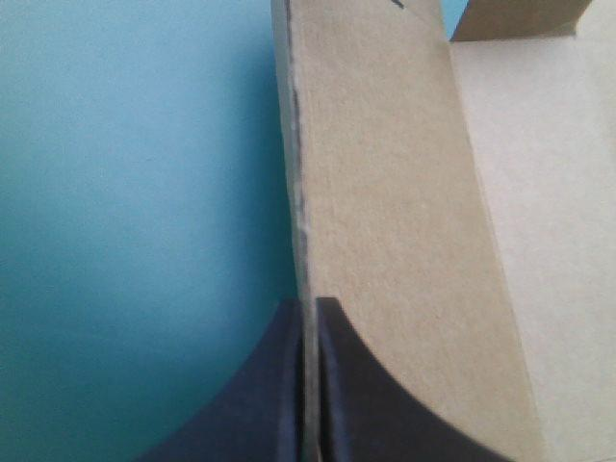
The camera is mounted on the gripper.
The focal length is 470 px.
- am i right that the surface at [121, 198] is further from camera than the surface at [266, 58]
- nope
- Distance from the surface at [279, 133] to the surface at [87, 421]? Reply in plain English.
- Around 19.7 centimetres, point to point.
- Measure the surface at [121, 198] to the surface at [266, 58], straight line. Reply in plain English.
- Around 13.7 centimetres.
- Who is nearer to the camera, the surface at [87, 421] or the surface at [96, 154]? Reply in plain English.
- The nearer one is the surface at [87, 421].
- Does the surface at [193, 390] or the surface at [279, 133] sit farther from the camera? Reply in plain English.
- The surface at [279, 133] lies farther out.
